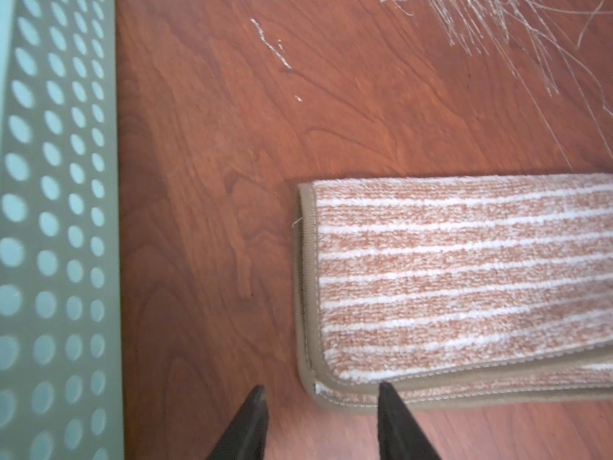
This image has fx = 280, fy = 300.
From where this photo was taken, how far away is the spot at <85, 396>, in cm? 11.9
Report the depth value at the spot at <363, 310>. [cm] 15.5
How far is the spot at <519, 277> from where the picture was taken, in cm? 15.9
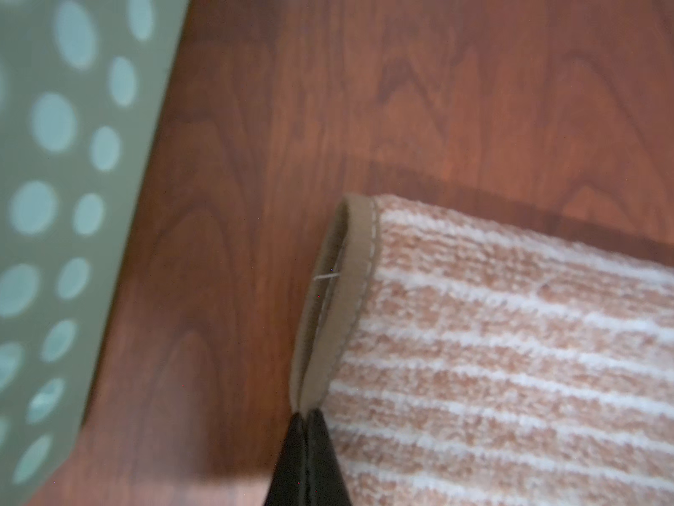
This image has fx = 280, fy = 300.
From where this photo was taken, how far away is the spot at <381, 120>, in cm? 9.6
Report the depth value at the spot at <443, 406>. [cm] 9.2
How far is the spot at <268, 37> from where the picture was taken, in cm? 8.8
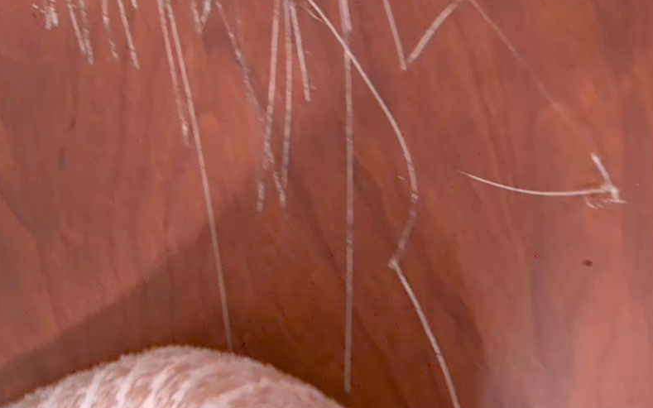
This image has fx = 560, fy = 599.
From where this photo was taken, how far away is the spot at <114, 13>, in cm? 17.4
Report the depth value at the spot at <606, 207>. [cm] 16.2
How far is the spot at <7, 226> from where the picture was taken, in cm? 19.6
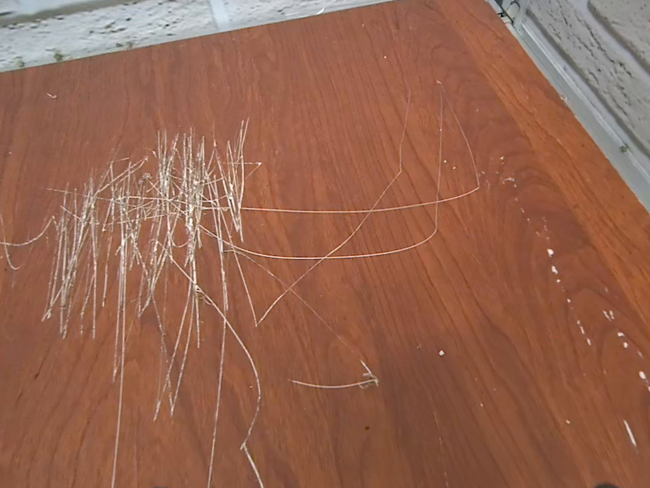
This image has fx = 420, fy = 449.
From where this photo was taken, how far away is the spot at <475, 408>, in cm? 19.2
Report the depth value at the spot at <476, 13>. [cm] 38.1
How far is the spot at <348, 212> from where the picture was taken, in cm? 26.9
